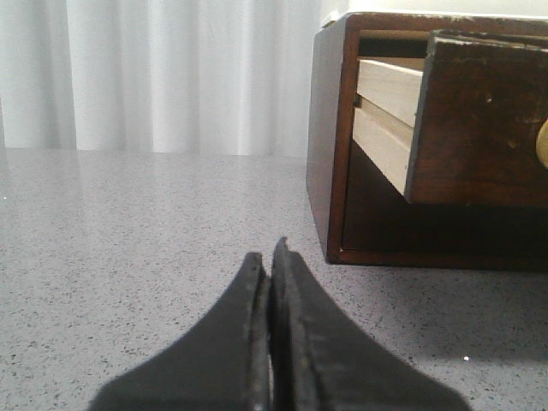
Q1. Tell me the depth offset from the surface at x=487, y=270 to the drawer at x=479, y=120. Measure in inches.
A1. -7.2 in

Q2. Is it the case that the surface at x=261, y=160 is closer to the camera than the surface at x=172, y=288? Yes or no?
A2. no

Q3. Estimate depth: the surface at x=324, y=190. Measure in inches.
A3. 16.0 in

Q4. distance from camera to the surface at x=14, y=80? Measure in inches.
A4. 29.3 in

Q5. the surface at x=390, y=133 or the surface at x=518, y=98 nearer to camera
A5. the surface at x=518, y=98

